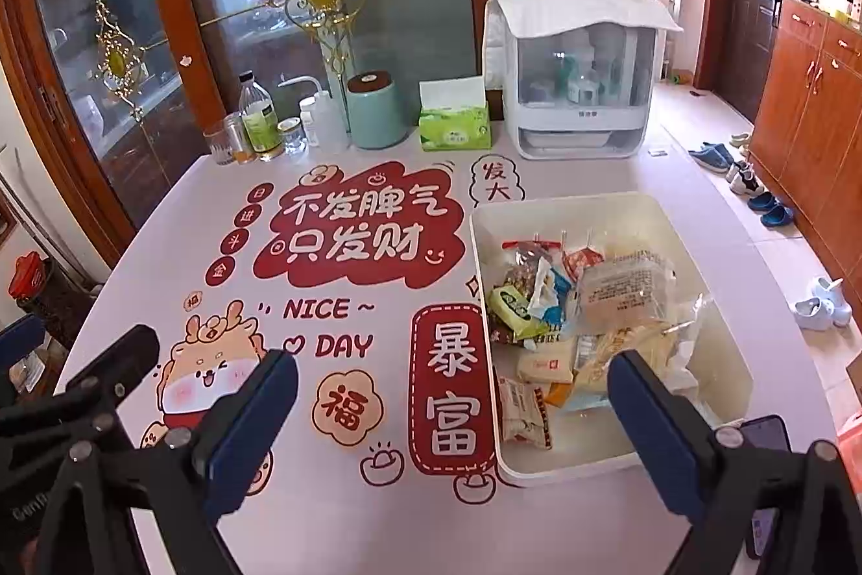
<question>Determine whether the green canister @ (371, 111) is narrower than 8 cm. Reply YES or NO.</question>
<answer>NO</answer>
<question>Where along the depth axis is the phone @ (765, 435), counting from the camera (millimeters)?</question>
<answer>287 mm, roughly.</answer>
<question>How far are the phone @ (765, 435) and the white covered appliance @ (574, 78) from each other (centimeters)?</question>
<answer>Looks like 57.7 cm.</answer>
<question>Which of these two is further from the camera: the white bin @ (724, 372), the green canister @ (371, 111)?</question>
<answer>Looks like the green canister.</answer>
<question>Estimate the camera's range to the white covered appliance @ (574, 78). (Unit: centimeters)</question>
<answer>Looks like 58.8 cm.</answer>
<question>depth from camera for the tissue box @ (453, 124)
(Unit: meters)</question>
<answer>It's roughly 0.700 m from the lens.</answer>
